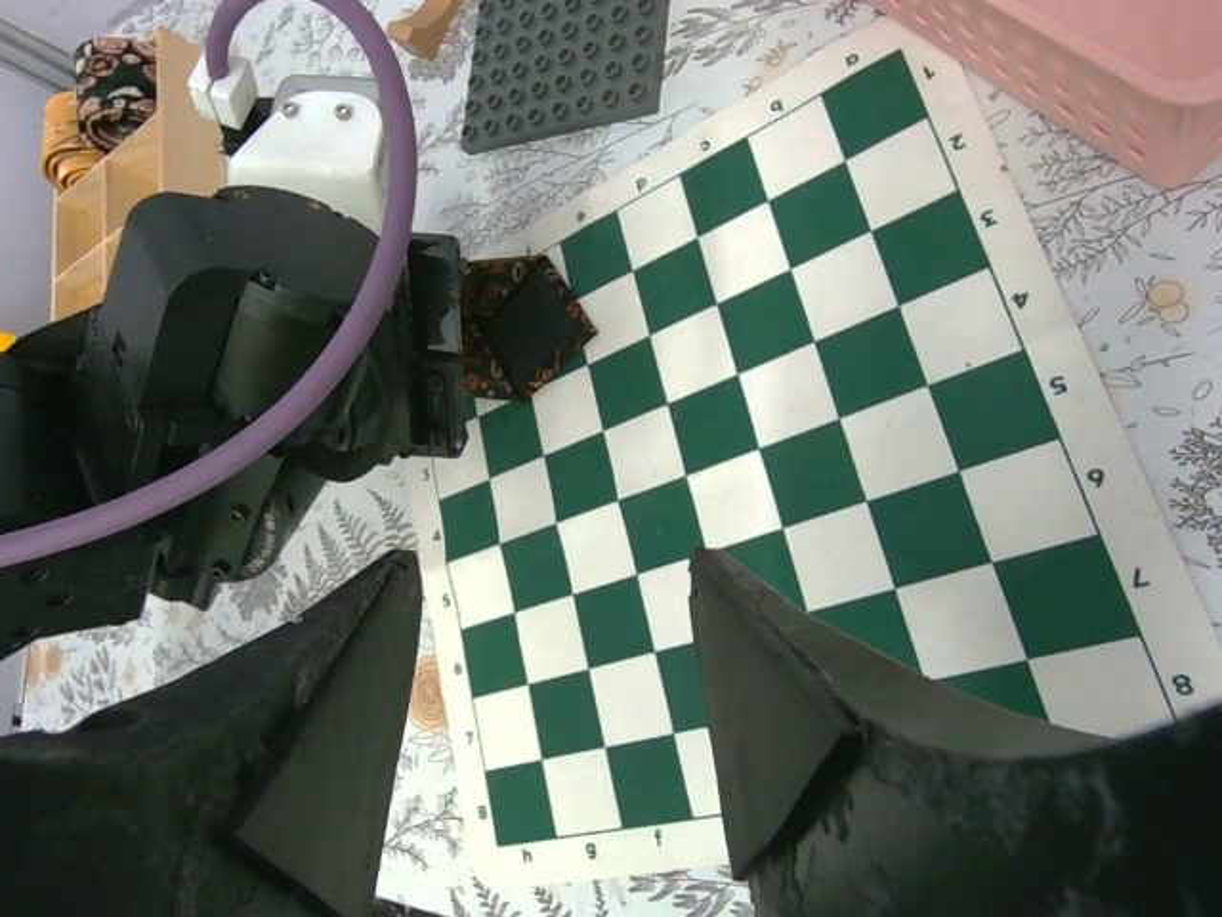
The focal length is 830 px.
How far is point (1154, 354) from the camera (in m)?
0.293
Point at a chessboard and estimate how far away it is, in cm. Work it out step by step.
Location: (827, 411)
Endpoints: (436, 632), (1084, 346)
Size in pixels = sqrt((1084 - 436)^2 + (632 - 346)^2) = 708 px
Physical size: about 33.2 cm
Depth = focal length * physical size / size in pixels = 830 * 33.2 / 708 = 38.9 cm
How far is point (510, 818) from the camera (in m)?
0.414
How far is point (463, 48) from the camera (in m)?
0.516
